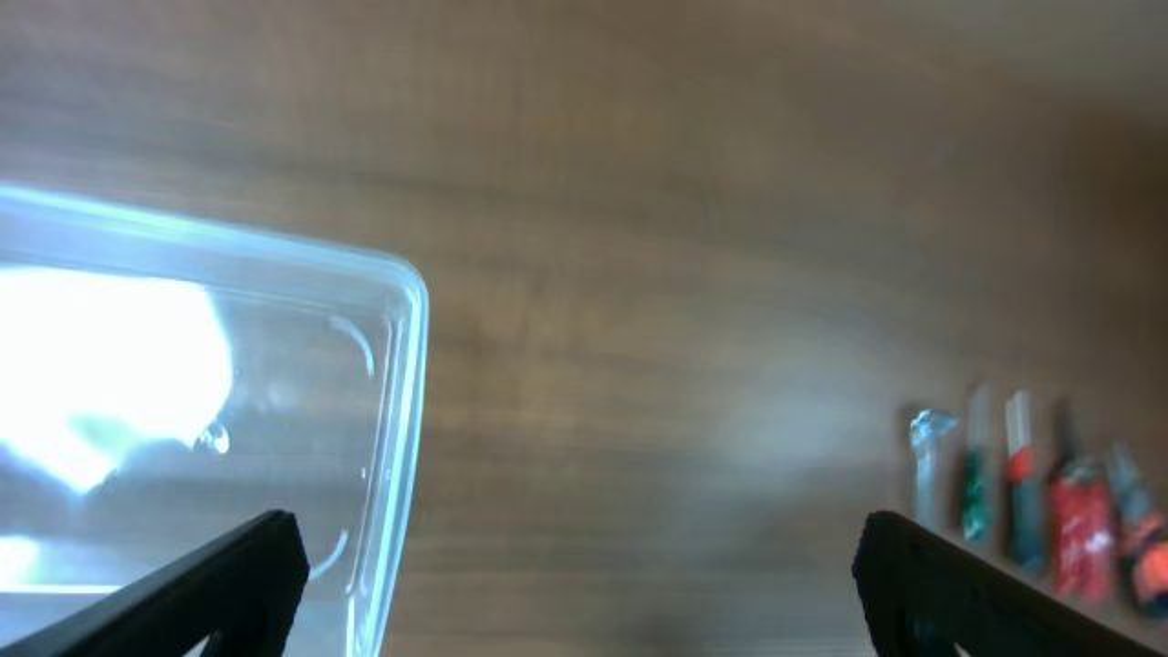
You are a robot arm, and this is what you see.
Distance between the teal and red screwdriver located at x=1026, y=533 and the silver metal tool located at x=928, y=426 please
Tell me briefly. 13.5 centimeters
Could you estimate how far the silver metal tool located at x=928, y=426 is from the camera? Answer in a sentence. That's 47.4 centimeters.
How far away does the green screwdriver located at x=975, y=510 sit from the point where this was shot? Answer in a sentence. It's roughly 47.9 centimeters from the lens.
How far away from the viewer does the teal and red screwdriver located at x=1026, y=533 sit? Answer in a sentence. It's about 49.4 centimeters away.
